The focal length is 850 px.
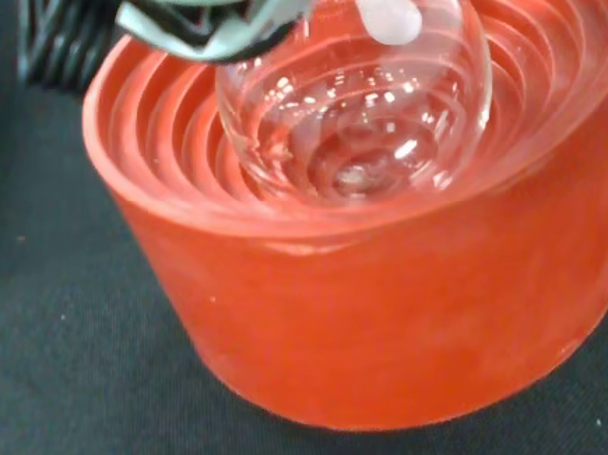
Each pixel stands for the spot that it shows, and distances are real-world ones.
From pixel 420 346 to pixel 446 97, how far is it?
0.144 feet

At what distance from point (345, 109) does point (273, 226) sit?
0.120ft

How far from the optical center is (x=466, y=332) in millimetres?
133

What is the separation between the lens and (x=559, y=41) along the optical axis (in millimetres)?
150

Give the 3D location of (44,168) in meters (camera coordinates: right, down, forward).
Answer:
(-0.070, -0.016, 0.236)

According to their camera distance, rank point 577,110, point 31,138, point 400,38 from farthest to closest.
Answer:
point 31,138 → point 400,38 → point 577,110

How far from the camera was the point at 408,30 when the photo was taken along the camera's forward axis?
144mm

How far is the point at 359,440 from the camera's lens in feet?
0.487

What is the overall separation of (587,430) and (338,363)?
0.141 ft

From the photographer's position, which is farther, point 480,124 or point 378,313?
point 480,124

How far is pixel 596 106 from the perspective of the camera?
12.2 cm

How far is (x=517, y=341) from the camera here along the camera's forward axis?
0.139 m

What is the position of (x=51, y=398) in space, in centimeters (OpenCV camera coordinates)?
(-5.1, 3.5, 17.4)

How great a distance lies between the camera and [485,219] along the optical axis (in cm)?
12.0

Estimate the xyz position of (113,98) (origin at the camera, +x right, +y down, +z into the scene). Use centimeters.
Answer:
(-3.5, -2.4, 15.9)

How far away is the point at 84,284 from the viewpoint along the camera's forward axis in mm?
197

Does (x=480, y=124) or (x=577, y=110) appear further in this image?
(x=480, y=124)

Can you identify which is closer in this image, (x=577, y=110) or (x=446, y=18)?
(x=577, y=110)

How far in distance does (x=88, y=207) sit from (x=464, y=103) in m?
0.109

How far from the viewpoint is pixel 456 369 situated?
0.453ft

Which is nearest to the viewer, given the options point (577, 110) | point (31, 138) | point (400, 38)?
point (577, 110)

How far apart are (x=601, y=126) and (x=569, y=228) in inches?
0.64

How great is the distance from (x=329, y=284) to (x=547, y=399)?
49 mm
